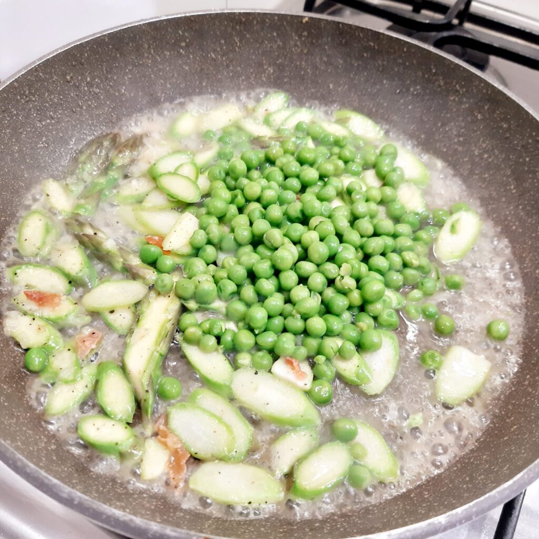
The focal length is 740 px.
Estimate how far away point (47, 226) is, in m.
0.274
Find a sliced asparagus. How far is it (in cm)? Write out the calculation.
Location: (150, 345)
Edge pixels: (142, 412), (161, 295)
Size in pixels = √((161 − 142)² + (412 − 295)²) = 119 px
Physical size ≈ 4.0 cm
Distance from the camera = focal length × physical size / size in pixels = 740 × 4.0 / 119 = 24.9 cm
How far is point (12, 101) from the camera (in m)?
0.275
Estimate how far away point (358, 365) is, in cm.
24.9
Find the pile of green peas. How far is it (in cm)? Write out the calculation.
Location: (305, 251)
Edge pixels: (142, 256), (458, 275)
Size in pixels = √((458 − 142)² + (275 − 256)²) = 317 px
Physical size ≈ 11.6 cm
Distance from the camera = focal length × physical size / size in pixels = 740 × 11.6 / 317 = 27.1 cm
